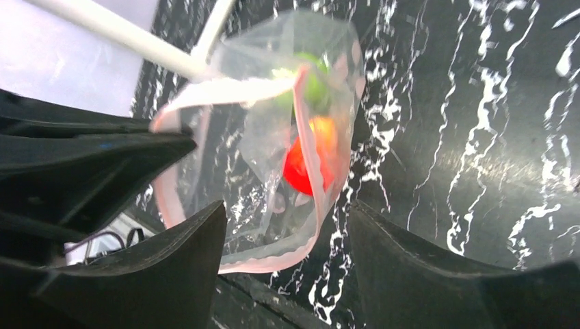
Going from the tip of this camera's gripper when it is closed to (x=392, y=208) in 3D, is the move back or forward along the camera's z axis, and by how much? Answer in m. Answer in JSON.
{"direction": "forward", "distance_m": 0.192}

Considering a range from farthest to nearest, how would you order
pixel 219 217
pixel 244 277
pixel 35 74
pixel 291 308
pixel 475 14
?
pixel 35 74 > pixel 244 277 > pixel 291 308 > pixel 475 14 > pixel 219 217

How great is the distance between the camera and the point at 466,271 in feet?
0.21

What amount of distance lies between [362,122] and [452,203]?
140mm

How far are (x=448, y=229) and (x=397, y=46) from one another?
22.2 cm

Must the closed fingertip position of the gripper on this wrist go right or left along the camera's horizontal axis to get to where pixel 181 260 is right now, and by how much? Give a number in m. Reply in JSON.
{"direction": "left", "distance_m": 0.030}

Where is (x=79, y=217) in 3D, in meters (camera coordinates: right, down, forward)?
(-0.112, 0.026, 0.155)

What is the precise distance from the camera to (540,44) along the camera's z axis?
0.28 metres

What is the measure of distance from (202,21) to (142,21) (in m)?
0.22

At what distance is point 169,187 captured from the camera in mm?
199

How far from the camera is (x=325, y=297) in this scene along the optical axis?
37.4cm

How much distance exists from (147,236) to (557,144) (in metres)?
0.65

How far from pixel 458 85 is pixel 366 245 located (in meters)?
0.28

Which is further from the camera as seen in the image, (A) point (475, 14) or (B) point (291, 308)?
(B) point (291, 308)

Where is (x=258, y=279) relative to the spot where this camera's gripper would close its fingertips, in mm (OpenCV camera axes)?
(-45, 146, 286)

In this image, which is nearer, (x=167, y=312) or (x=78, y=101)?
(x=167, y=312)

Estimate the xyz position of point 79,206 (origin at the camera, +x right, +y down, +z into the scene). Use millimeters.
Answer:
(-108, 20, 151)

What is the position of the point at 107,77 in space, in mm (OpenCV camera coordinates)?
(-413, -204, 664)

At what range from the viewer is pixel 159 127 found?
0.16 m

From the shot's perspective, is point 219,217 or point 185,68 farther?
point 185,68

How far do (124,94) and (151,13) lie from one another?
0.20m

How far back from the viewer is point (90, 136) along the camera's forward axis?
0.469 feet

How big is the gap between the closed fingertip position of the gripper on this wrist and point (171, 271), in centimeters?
7.6

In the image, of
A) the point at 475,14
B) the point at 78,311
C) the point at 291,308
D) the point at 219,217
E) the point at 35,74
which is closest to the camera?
the point at 78,311

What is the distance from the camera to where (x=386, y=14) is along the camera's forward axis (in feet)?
1.23

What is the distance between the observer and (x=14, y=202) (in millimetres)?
128

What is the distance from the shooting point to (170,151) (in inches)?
6.69
